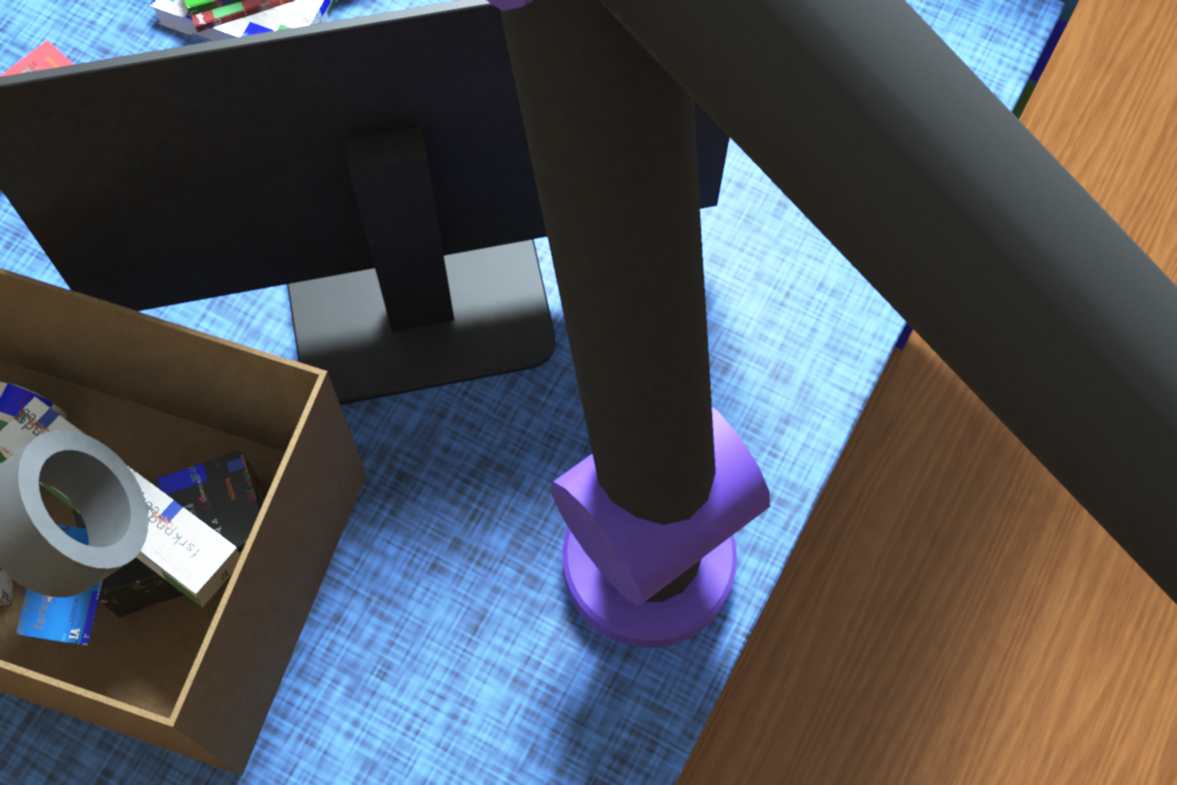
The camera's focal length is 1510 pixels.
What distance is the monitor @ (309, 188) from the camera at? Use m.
In camera coordinates, the monitor @ (309, 188) has a depth of 1.11 m.
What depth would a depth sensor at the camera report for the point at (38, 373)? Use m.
From the viewpoint of this photo, the point at (38, 373) is 1.29 m away.
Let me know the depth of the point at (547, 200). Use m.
The depth of the point at (547, 200) is 0.74 m.
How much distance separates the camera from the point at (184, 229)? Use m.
The depth of the point at (184, 229) is 1.12 m.
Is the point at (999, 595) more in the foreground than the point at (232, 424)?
Nope.
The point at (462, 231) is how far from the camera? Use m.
The point at (462, 231) has a depth from the camera of 1.21 m.
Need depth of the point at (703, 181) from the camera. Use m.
The range from the camera to the point at (703, 181) is 1.22 m.
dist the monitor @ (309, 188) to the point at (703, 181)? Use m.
The Euclidean distance from the monitor @ (309, 188) to the point at (703, 181) measures 0.32 m.
